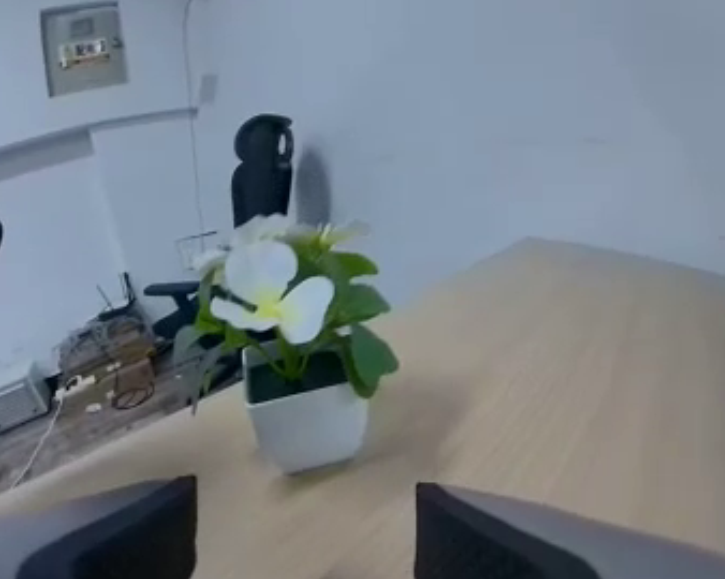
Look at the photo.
Input: Tell me how far into the scene the spot at pixel (x=209, y=196) sits, measured from the camera. Answer in centimeters.
Output: 177.5 centimeters
Input: Which is closest to the camera between the spot at pixel (x=397, y=565) and the spot at pixel (x=374, y=226)?
Output: the spot at pixel (x=397, y=565)
Input: Distance of the spot at pixel (x=593, y=236) from the lens? Answer in centimeters.
Output: 67.1 centimeters
